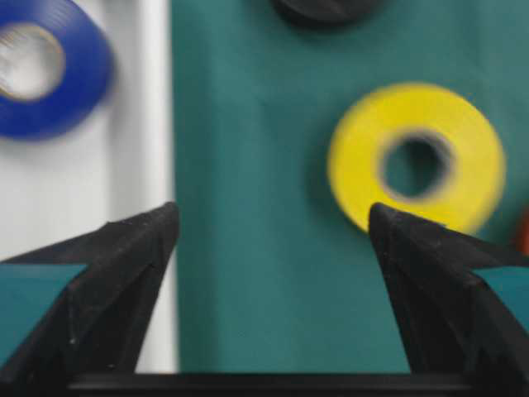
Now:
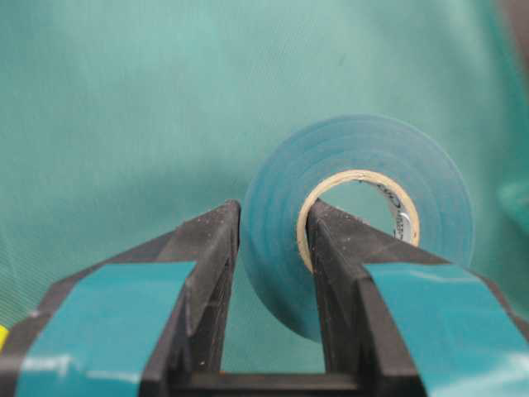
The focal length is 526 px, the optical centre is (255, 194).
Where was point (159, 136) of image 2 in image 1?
out of view
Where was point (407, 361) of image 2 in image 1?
on the gripper
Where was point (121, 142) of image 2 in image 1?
out of view
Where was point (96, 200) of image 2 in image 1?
out of view
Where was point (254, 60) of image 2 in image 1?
out of view
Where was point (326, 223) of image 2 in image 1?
on the gripper
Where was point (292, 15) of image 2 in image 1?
out of view
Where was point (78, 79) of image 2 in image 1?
out of view
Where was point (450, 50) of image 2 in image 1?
out of view
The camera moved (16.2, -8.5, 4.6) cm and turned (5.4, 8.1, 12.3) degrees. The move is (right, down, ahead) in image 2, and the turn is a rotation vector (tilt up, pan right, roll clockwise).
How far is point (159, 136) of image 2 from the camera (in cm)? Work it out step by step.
Match in image 1: out of view, so can't triangulate
Depth by eye: about 23.5 cm
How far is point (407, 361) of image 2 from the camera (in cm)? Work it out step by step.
Match in image 1: it moves with the camera, so can't triangulate
Depth by eye: about 7.2 cm
